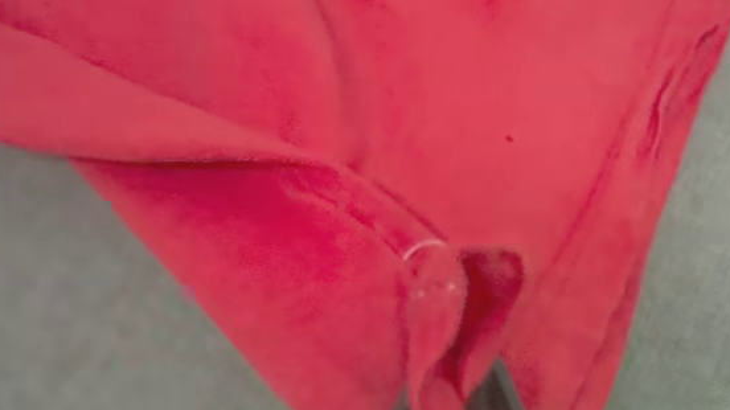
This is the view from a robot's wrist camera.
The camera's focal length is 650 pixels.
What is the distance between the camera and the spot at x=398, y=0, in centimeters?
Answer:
The depth is 20.4 cm.
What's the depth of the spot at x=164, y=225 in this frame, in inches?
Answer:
Depth: 7.1 in.
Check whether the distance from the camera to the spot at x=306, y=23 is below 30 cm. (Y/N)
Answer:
Y
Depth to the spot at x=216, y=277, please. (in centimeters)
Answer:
17.1 cm.
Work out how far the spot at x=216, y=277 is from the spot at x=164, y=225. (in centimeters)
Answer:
Estimated: 2.1 cm.
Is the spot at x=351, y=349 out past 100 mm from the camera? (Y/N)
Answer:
Y
